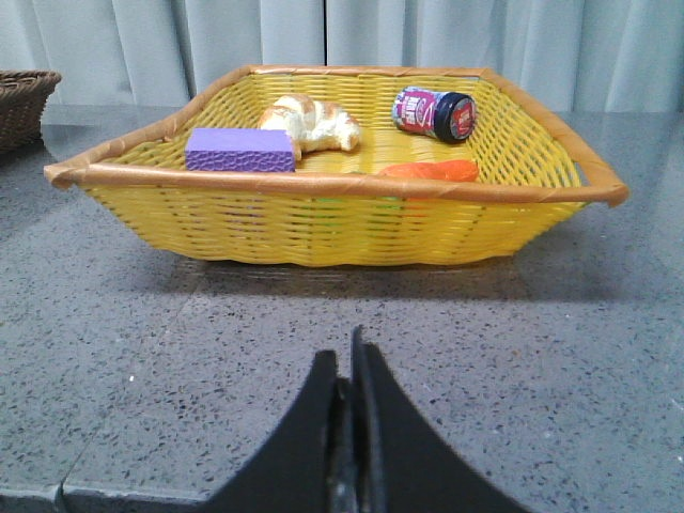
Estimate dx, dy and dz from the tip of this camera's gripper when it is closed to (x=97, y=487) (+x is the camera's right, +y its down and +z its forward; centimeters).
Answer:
(-8.9, 5.5, 7.4)

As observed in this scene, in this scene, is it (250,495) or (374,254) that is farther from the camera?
(374,254)

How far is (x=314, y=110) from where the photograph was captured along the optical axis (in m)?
0.509

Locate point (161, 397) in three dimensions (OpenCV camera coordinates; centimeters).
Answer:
(-7.7, 6.7, 23.1)

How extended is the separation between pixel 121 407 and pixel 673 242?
352mm

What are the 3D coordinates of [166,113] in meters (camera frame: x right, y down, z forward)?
(-0.239, -0.181, 0.734)

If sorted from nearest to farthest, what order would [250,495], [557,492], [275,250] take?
[250,495]
[557,492]
[275,250]

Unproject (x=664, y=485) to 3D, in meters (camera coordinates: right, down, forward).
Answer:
(0.116, 0.086, 0.188)

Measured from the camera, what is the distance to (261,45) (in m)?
0.736

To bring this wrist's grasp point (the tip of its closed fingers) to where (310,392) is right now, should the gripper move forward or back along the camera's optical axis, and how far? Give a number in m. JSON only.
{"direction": "back", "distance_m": 0.024}

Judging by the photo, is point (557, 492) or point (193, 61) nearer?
point (557, 492)

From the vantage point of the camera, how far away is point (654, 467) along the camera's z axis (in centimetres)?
19.5

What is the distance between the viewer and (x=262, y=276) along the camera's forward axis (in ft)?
1.058

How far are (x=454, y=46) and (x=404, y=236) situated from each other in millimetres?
508

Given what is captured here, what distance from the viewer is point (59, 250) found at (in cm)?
35.8

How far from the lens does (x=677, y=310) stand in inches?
11.28

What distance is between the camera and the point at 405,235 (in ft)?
0.926

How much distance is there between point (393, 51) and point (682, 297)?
20.54 inches

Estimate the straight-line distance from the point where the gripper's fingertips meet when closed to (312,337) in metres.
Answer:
0.152

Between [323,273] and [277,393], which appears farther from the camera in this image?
[323,273]

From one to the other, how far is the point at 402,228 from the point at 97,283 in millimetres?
186

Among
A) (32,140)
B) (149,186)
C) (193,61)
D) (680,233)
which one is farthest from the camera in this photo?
(193,61)

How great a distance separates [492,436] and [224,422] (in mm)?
108

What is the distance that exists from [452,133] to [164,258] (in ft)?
1.032

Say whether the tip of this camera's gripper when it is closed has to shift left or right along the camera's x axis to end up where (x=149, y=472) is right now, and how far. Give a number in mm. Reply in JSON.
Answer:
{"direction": "left", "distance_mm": 73}

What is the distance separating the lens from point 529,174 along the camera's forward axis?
1.177 ft

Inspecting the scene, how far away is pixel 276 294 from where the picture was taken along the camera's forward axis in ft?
0.997
